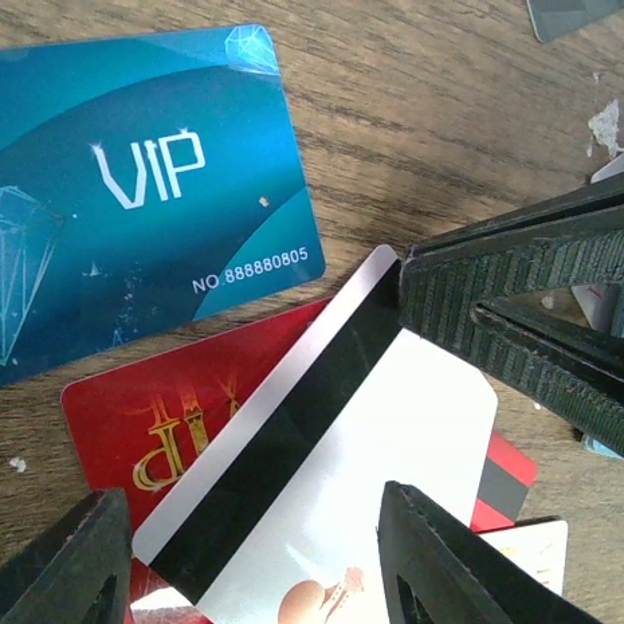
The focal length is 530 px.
Suppose one were moved onto the camera's line of sight to the other, both keeping their distances. Which of the white VIP card seen at <534, 546> or the blue VIP card seen at <34, 208> would be blocked?
A: the blue VIP card
B: the white VIP card
Answer:
B
Would the lens need a longer focus distance for the white VIP card seen at <534, 546> than for the blue VIP card seen at <34, 208>?
A: yes
B: no
Answer:
A
If the frame were rotated by one half-turn, where would the blue VIP card seen at <34, 208> sit relative to the white VIP card seen at <534, 546>, left or right?
A: right
B: left
Answer:
A
With a dark bar growing down from the image's top, would the blue VIP card seen at <34, 208> stay uncovered longer than the white VIP card seen at <534, 546>?
A: no
B: yes
Answer:
A
If the blue VIP card seen at <34, 208> were slid straight toward the white VIP card seen at <534, 546>, would it move left or right across the image?
A: right
B: left
Answer:
A
If rows were numbered upward starting from the bottom edge, which of the white VIP card seen at <534, 546> or the blue VIP card seen at <34, 208> would be in a higher-numbered row?
A: the blue VIP card
B: the white VIP card
Answer:
A
